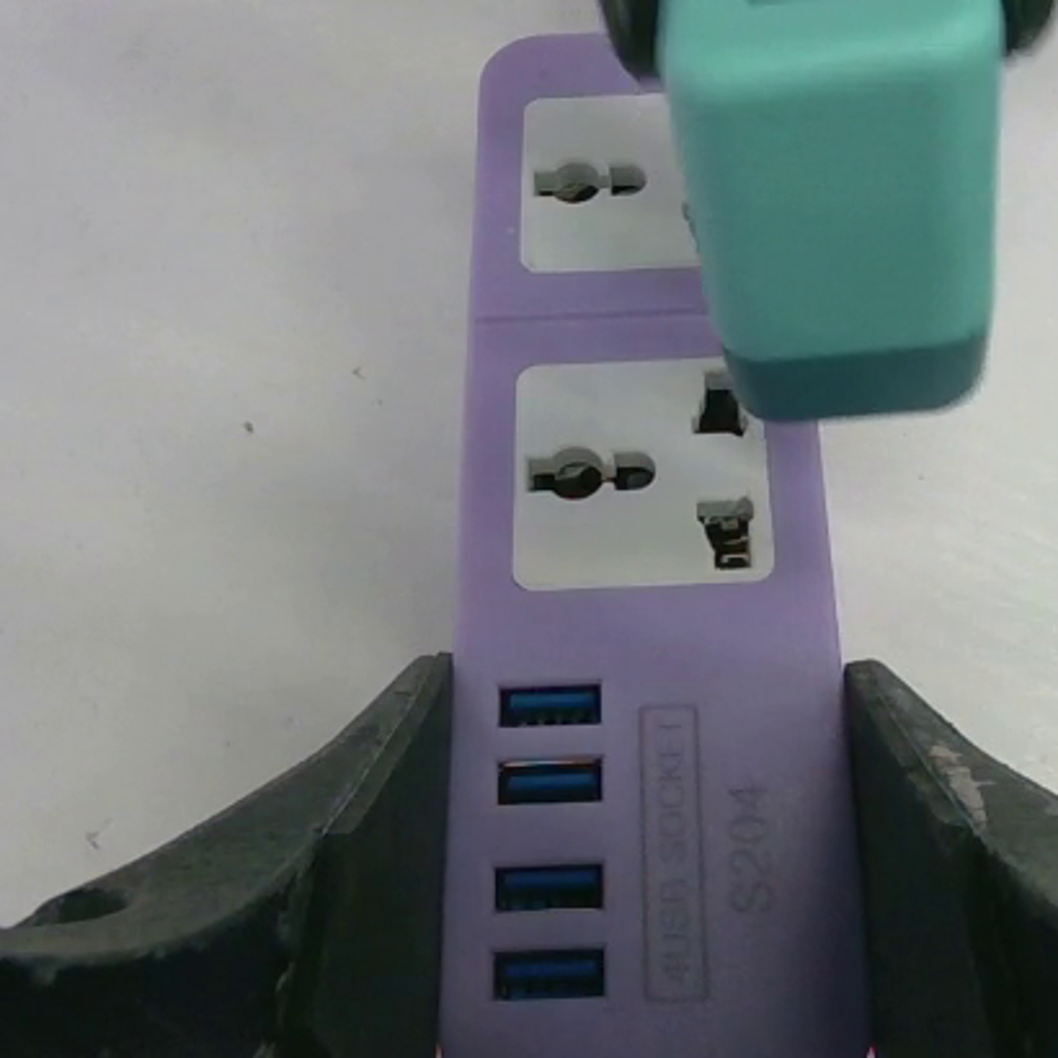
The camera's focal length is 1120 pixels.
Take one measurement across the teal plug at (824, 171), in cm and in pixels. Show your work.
Physical size ≈ 2.5 cm
Edge pixels: (685, 171), (994, 171)
Size in the image = 994 - 685 = 309 px
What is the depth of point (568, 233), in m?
0.16
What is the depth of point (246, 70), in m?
0.23
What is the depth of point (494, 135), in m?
0.17
